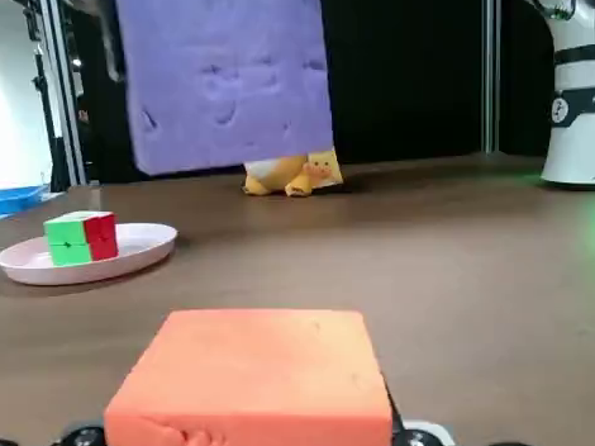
Which is the far one, point (80, 200) or point (352, 119)?
Answer:
point (352, 119)
What's the camera's distance to point (342, 421), in cm? Leave out the unit.
Answer:
9.6
Tell me whether point (306, 382) is closer to the camera than point (485, 74). Answer yes or no.
Answer:
Yes
I need to know which of point (28, 265) and point (555, 9) is farther from the camera.
Answer:
point (555, 9)
How far are point (80, 200) and point (342, 421) from each other, in cm? Leave out the unit.
Answer:
107.1
